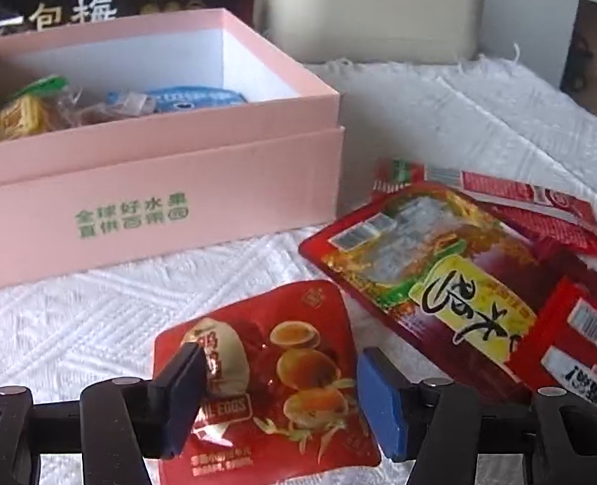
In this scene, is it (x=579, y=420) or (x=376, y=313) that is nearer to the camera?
(x=579, y=420)

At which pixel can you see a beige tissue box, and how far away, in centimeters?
[368, 8], 45.3 centimeters

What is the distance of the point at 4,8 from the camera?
1.193ft

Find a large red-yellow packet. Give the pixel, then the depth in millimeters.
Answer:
(445,275), 213 millimeters

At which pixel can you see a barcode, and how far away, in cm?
(589, 323), 19.3 cm

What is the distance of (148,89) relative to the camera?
1.217 ft

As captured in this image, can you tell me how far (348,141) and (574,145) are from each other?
19.1 centimetres

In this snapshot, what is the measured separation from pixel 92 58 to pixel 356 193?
0.701ft

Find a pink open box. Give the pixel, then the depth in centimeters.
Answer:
(136, 183), 20.6 centimeters

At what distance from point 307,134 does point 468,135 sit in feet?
0.614

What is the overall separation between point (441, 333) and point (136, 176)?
0.136m

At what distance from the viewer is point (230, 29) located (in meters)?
0.353

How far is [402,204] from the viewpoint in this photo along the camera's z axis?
0.256 metres

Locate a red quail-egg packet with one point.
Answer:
(277, 387)

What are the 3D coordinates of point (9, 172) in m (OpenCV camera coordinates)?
(-0.112, -0.027, 0.181)

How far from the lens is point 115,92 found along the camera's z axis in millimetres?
361

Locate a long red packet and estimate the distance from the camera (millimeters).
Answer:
[522, 205], 272 millimeters

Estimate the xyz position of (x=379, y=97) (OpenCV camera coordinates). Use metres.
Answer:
(0.066, -0.117, 0.410)

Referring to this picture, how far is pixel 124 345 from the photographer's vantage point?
19.0 centimetres

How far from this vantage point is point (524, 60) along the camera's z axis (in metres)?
1.122

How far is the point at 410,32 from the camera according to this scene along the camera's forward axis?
480 mm

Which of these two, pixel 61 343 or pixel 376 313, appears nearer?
pixel 61 343

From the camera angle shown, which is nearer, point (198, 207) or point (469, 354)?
point (469, 354)
